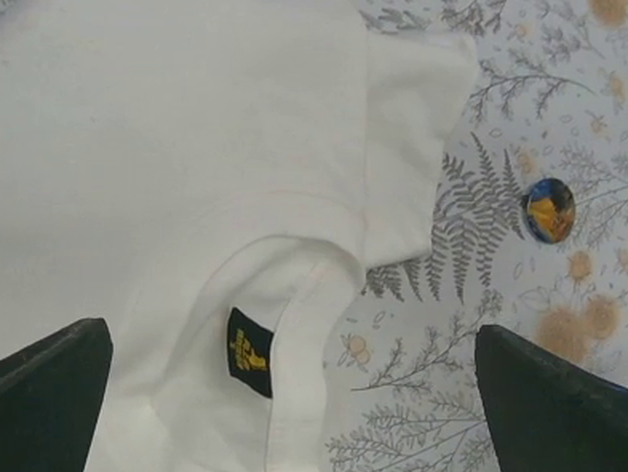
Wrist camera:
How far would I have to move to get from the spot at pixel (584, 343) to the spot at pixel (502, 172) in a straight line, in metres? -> 0.129 metres
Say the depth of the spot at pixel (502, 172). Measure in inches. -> 16.4 inches
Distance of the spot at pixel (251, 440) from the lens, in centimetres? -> 31.6 centimetres
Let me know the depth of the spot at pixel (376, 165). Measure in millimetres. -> 376 millimetres
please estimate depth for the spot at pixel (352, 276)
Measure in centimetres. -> 35.4 centimetres
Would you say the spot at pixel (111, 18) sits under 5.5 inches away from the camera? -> no
